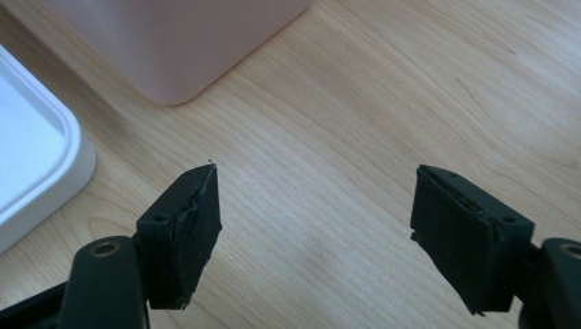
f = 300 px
what depth is pixel (x=166, y=84) at
6.2 in

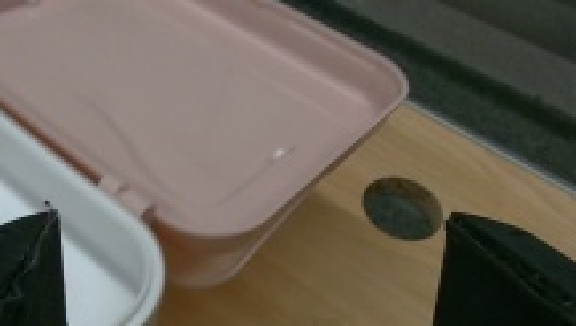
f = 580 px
what depth is pixel (x=80, y=46) at
11.3 in

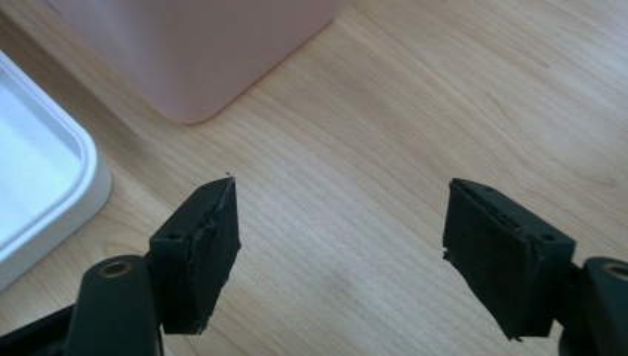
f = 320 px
what depth is pixel (x=264, y=200) at
6.9 in

